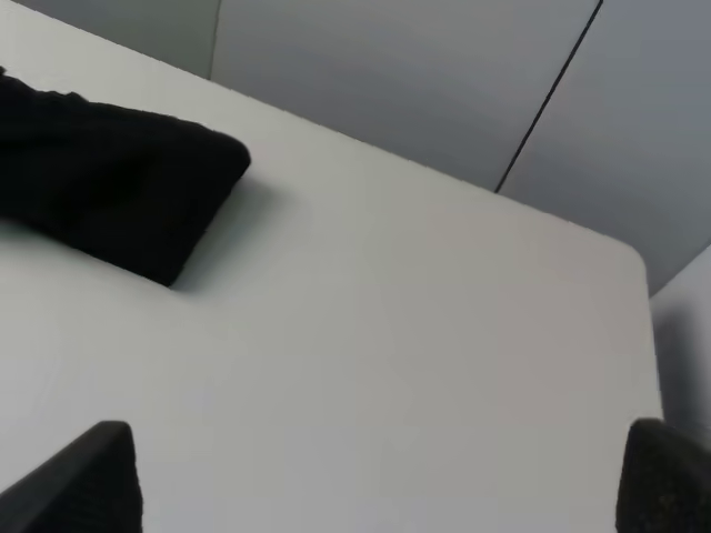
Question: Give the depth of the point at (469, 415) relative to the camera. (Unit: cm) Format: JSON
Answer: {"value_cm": 50.4}

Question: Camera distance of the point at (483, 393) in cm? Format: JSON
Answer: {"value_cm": 52.3}

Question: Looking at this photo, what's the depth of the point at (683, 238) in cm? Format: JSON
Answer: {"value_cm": 79.7}

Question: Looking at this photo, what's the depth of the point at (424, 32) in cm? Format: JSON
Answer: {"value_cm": 70.6}

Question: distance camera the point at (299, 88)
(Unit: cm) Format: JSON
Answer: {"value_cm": 78.1}

